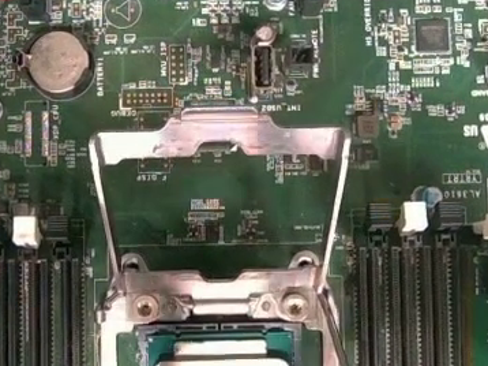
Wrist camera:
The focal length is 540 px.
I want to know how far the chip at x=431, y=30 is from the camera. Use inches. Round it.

I'd say 7 inches.

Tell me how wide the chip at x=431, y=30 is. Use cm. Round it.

The chip at x=431, y=30: about 1 centimetre.

